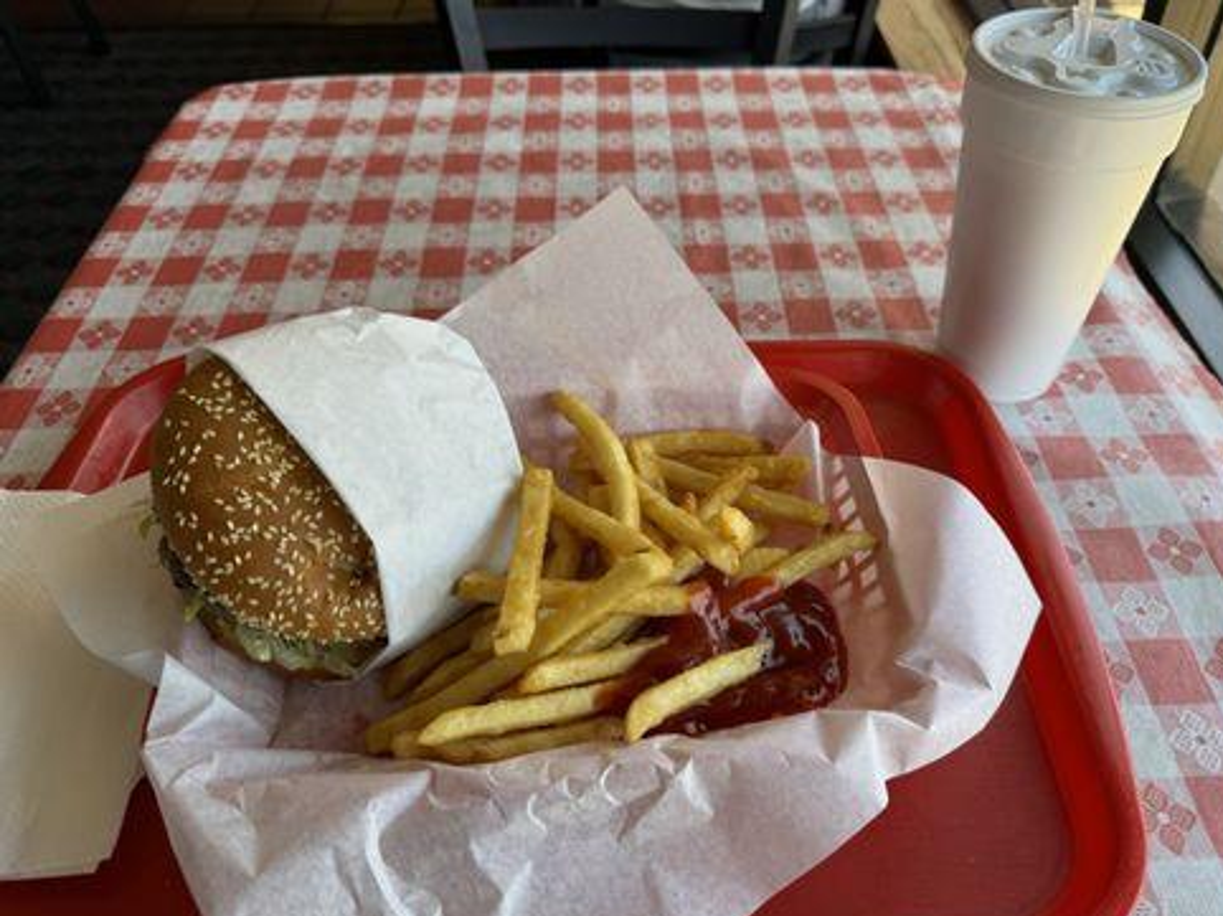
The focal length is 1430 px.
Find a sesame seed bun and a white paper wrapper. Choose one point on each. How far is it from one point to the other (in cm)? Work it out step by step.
Sesame seed bun: pixel (260, 516), depth ~ 44.1 cm
White paper wrapper: pixel (397, 445), depth ~ 46.3 cm
Offset across the image ~ 4.4 cm
Depth offset = 46.3 - 44.1 = 2.2 cm
Total distance = sqrt(offset across the image**2 + depth offset**2) = sqrt(4.4**2 + 2.2**2) = 4.9 cm
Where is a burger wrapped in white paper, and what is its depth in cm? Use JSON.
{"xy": [333, 488], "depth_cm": 45.2}
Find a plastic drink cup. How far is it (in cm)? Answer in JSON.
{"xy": [1051, 183], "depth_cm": 51.2}
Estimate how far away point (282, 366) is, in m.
0.46
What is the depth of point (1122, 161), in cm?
49.9
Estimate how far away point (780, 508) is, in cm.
50.0
